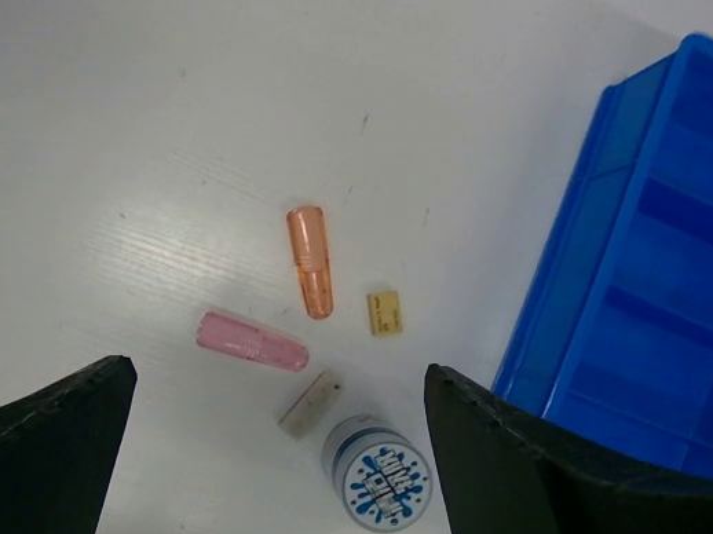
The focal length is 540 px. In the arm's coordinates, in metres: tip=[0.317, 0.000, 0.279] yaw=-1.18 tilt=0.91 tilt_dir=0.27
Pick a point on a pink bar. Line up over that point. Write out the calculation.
Pink bar: pixel (225, 335)
Spot straight below the gripper: (239, 339)
Offset right in the picture: about -0.011 m
Offset up in the picture: about 0.003 m
Picture right, in the arm's axes = (cos(yaw), sin(yaw)) = (cos(-1.18), sin(-1.18)) = (0.381, -0.925)
Picture up, in the arm's axes = (-sin(yaw), cos(yaw)) = (0.925, 0.381)
Move = offset right * picture right + offset up * picture up = -0.011 * (0.381, -0.925) + 0.003 * (0.925, 0.381) = (-0.001, 0.011) m
Target = tip + move = (0.317, 0.000) + (-0.001, 0.011) = (0.316, 0.011) m
Distance to move = sqrt((-0.001)^2 + 0.011^2) = 0.011 m
Lined up to begin with (within 0.02 m)? 0.011 < 0.02, so yes
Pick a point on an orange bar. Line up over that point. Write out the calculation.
Orange bar: pixel (307, 231)
Spot straight below the gripper: (239, 339)
Offset right in the picture: about 0.049 m
Offset up in the picture: about 0.080 m
Picture right, in the arm's axes = (cos(yaw), sin(yaw)) = (cos(-1.18), sin(-1.18)) = (0.381, -0.925)
Picture up, in the arm's axes = (-sin(yaw), cos(yaw)) = (0.925, 0.381)
Move = offset right * picture right + offset up * picture up = 0.049 * (0.381, -0.925) + 0.080 * (0.925, 0.381) = (0.093, -0.015) m
Target = tip + move = (0.317, 0.000) + (0.093, -0.015) = (0.410, -0.015) m
Distance to move = sqrt(0.093^2 + (-0.015)^2) = 0.094 m
Lined up to begin with (within 0.02 m)? 0.094 >= 0.02, so no
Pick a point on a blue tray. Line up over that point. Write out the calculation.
Blue tray: pixel (622, 351)
Spot straight below the gripper: (239, 339)
Offset right in the picture: about 0.316 m
Offset up in the picture: about -0.010 m
Picture right, in the arm's axes = (cos(yaw), sin(yaw)) = (cos(-1.18), sin(-1.18)) = (0.381, -0.925)
Picture up, in the arm's axes = (-sin(yaw), cos(yaw)) = (0.925, 0.381)
Move = offset right * picture right + offset up * picture up = 0.316 * (0.381, -0.925) + (-0.010) * (0.925, 0.381) = (0.111, -0.296) m
Target = tip + move = (0.317, 0.000) + (0.111, -0.296) = (0.428, -0.296) m
Distance to move = sqrt(0.111^2 + (-0.296)^2) = 0.316 m
Lined up to begin with (within 0.02 m)? 0.316 >= 0.02, so no
